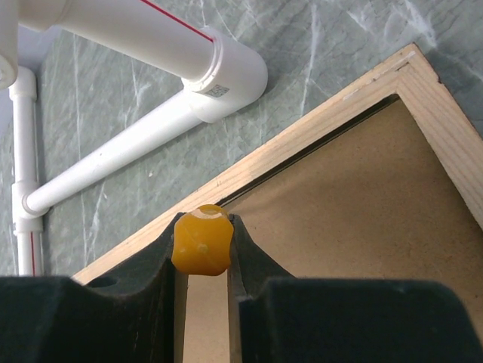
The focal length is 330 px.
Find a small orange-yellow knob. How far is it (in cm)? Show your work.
Position in the image: (204, 230)
Edges: (174, 237), (230, 242)
Span in pixels = sqrt((230 - 174)^2 + (242 - 237)^2) = 56 px
True span: about 1.7 cm
Distance from the camera = focal length * true span / span in pixels = 330 * 1.7 / 56 = 10.0 cm
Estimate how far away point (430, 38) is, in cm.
14.3
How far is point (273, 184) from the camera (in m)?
0.182
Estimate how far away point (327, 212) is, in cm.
16.1
